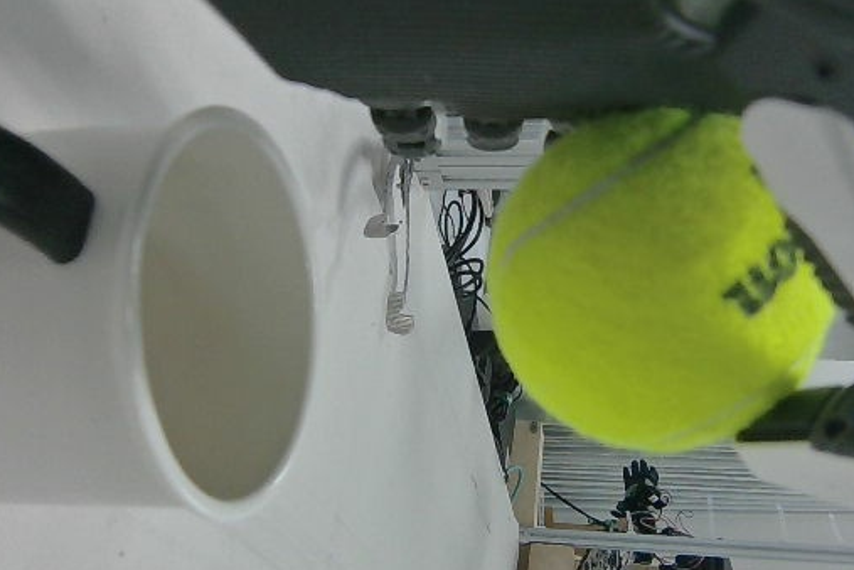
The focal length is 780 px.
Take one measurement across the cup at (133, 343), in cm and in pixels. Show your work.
Actual span ≈ 7.9 cm
Edges: (133, 130), (133, 503)
Span in the image = 503 - 130 = 373 px
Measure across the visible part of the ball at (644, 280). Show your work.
Actual span ≈ 5.9 cm
Edges: (566, 134), (728, 439)
Span in the image = sqrt((728 - 566)^2 + (439 - 134)^2) = 345 px
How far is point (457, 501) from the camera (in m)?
0.971
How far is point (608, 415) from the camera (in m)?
0.145
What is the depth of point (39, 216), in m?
0.139
